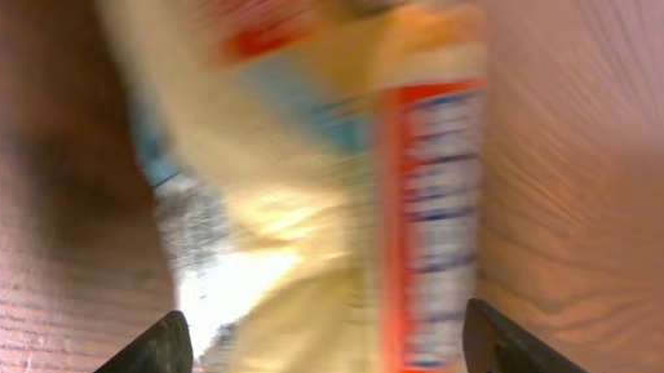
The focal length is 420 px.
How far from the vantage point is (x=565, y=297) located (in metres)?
0.310

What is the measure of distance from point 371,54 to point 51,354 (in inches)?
5.34

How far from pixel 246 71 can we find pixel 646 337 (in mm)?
526

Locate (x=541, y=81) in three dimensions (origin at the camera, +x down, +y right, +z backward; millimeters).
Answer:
(-60, 120, -244)

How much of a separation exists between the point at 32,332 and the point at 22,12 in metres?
0.081

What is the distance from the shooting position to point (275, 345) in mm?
152

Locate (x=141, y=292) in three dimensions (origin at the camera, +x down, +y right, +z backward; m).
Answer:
(0.032, -0.057, -0.122)

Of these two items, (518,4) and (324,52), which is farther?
(518,4)

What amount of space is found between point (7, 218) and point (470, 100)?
188mm

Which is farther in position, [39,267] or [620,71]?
[620,71]

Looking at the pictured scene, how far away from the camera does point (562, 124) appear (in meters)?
0.267

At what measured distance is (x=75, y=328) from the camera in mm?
113

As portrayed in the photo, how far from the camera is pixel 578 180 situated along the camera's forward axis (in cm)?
29.2

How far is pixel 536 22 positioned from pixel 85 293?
0.246 m

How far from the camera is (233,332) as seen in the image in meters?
0.143

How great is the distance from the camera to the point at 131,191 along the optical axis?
0.117 metres

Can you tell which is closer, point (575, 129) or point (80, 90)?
point (80, 90)

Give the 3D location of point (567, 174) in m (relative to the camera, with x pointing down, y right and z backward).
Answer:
(-0.008, 0.156, -0.282)

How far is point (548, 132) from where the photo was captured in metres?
0.257

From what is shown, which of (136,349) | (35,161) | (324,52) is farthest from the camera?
(324,52)

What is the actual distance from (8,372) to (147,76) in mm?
86

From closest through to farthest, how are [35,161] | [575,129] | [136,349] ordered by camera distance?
[136,349] → [35,161] → [575,129]

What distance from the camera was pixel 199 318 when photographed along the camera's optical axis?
0.442 feet
